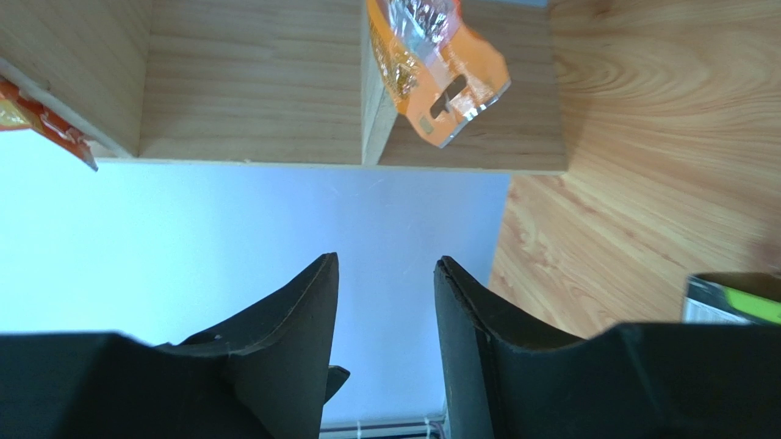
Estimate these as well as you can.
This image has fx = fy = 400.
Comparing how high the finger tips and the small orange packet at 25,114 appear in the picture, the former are lower.
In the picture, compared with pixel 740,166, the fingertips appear lower.
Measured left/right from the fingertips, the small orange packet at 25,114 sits 20.4 cm to the left.
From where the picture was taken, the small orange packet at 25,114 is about 22.1 cm away.
